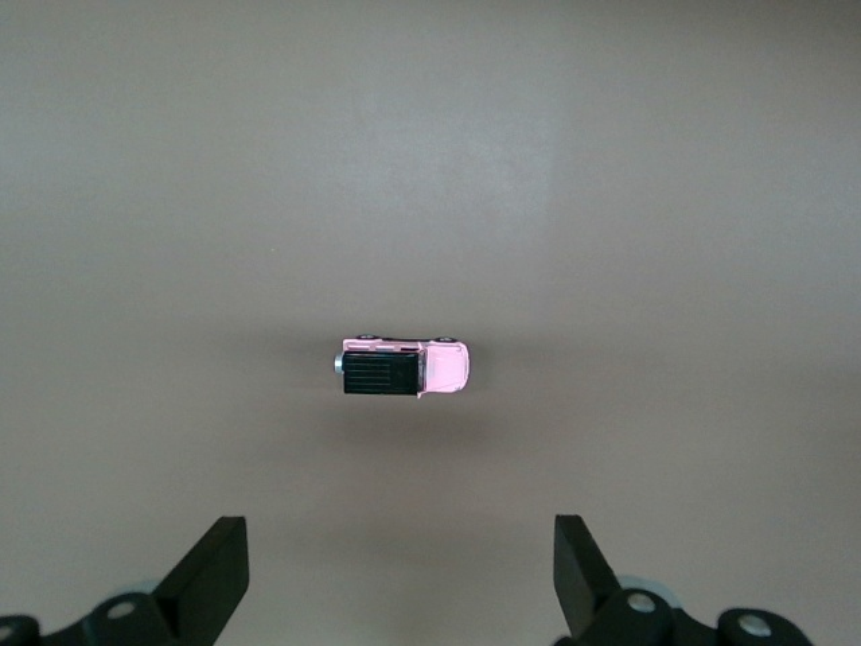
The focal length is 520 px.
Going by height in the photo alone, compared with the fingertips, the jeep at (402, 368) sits higher.
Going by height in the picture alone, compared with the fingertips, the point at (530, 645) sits lower.
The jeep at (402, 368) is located 33 centimetres from the end effector's fingertips.
